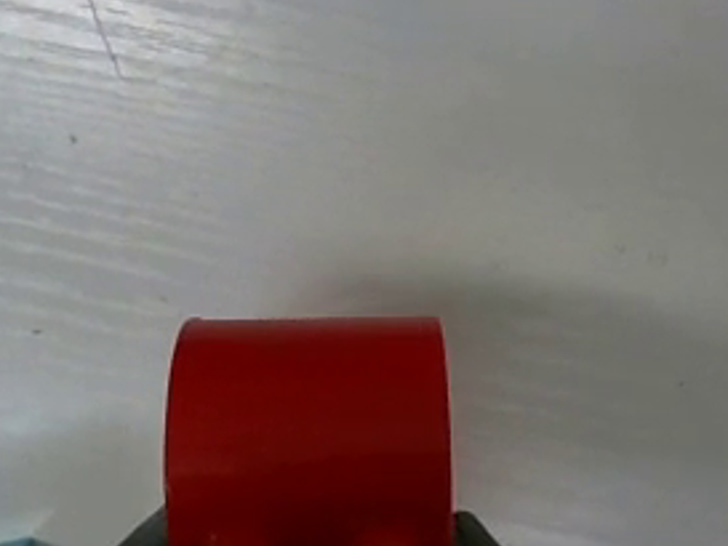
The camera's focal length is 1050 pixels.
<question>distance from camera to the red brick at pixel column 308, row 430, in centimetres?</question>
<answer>11.5 cm.</answer>
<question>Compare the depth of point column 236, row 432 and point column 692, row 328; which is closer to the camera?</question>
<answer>Point column 236, row 432.</answer>
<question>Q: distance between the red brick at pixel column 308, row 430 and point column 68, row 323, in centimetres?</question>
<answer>8.6 cm.</answer>
